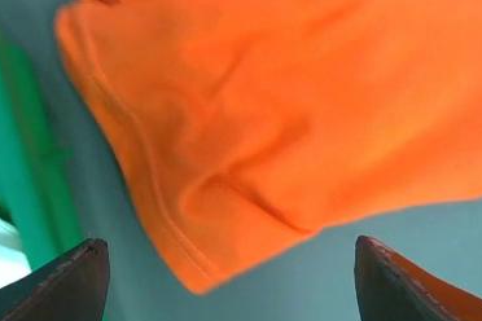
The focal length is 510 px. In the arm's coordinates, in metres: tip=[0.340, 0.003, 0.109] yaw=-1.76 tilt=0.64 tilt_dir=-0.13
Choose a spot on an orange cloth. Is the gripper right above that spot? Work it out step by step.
Orange cloth: at (303, 55)
Spot straight below the gripper: (238, 190)
Error right in the picture ~ 0.028 m
Error up in the picture ~ 0.057 m
Picture right, in the arm's axes = (cos(yaw), sin(yaw)) = (cos(-1.76), sin(-1.76)) = (-0.188, -0.982)
Picture up, in the arm's axes = (-sin(yaw), cos(yaw)) = (0.982, -0.188)
Move = error right * picture right + error up * picture up = 0.028 * (-0.188, -0.982) + 0.057 * (0.982, -0.188) = (0.051, -0.038) m
New position = tip + move = (0.340, 0.003) + (0.051, -0.038) = (0.391, -0.035) m
Distance to move = sqrt(0.051**2 + (-0.038)**2) = 0.064 m
Lined up (within 0.02 m)? 0.064 >= 0.02, so no
